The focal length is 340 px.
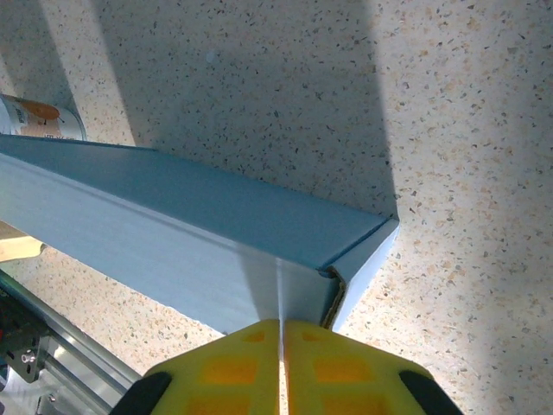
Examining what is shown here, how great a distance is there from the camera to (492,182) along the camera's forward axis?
7.19 inches

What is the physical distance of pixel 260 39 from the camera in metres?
0.235

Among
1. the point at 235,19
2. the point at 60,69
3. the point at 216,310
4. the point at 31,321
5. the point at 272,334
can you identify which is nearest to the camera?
the point at 272,334

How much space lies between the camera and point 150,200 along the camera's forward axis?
124mm

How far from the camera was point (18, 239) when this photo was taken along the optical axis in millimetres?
318

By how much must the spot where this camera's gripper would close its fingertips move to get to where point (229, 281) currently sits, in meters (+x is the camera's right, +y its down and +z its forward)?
(-0.016, -0.013, 0.011)

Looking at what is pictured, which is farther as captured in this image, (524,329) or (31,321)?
(31,321)

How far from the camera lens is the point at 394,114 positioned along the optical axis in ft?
0.661

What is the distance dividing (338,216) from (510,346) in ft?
0.397

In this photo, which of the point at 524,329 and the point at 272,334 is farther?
the point at 524,329

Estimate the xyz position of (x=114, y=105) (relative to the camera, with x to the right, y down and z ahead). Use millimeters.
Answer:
(-145, -94, 299)

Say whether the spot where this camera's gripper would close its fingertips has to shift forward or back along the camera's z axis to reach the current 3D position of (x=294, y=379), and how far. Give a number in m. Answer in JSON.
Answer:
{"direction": "back", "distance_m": 0.032}

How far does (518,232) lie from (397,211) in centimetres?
6.3

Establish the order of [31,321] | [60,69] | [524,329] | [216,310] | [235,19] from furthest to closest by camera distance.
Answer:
[31,321] > [60,69] > [235,19] > [524,329] > [216,310]

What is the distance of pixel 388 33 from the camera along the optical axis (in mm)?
200

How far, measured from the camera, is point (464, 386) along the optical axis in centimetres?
19.5

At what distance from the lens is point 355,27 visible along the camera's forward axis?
20.7cm

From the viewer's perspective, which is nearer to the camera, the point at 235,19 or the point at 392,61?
the point at 392,61

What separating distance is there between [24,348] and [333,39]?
43.7cm

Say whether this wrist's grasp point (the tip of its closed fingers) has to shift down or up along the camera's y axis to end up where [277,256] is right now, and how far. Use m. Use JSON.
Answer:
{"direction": "up", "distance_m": 0.022}

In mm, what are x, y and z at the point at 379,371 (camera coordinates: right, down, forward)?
(19, 30, 63)

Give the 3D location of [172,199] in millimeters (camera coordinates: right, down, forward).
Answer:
(-41, -5, 132)

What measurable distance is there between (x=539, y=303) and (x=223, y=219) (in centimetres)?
17.4

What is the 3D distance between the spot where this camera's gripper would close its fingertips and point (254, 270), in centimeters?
2.0

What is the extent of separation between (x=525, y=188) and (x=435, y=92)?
0.070 meters

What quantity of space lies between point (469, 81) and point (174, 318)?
27.1 cm

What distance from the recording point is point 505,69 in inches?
6.96
